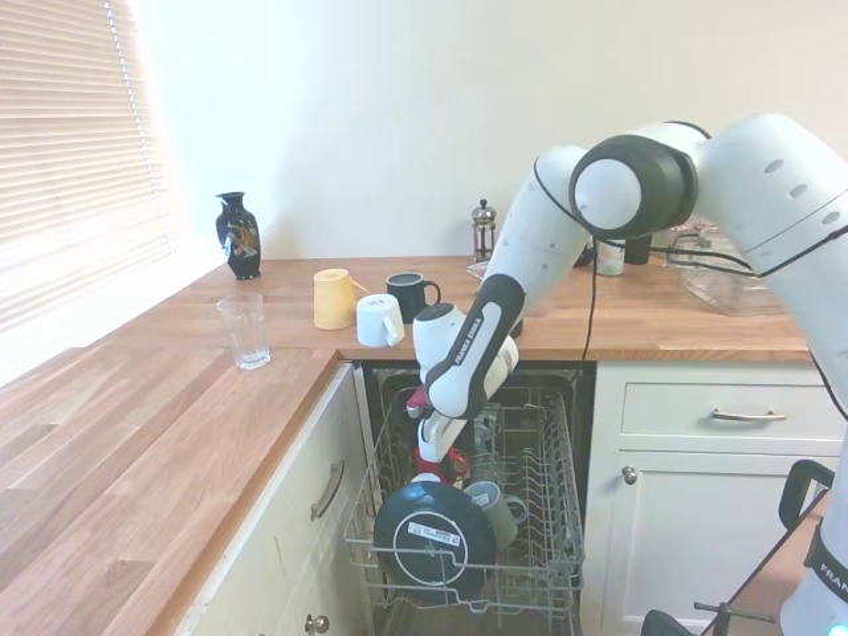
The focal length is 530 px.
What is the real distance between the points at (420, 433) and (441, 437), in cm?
4.0
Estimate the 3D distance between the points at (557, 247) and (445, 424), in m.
0.409
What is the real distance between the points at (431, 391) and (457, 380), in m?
0.055
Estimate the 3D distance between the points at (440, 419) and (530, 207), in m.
0.417
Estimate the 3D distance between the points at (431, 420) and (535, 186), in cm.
44.6
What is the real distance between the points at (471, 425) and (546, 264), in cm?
46.7
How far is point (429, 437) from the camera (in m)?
0.898
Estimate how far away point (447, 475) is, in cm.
99.3
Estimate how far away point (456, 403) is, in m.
0.773
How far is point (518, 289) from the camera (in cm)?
68.2
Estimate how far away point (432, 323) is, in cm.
85.6
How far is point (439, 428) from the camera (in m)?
0.904
